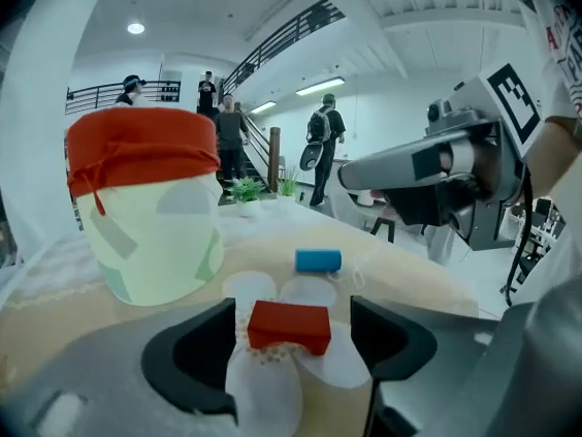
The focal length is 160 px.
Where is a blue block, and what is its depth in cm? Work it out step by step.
Pixel: (318, 262)
Edge pixels: (294, 261), (342, 261)
Apparent size = 342 - 294 = 48 px
True size ~ 6.3 cm
Depth = focal length * true size / apparent size = 160 * 6.3 / 48 = 21.0 cm
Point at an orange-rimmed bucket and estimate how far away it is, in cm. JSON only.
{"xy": [150, 206], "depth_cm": 10.2}
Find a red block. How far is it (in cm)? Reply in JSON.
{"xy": [289, 325], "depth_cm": 10.4}
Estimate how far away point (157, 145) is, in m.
0.090
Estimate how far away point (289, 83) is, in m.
2.862
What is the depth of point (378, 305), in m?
0.067
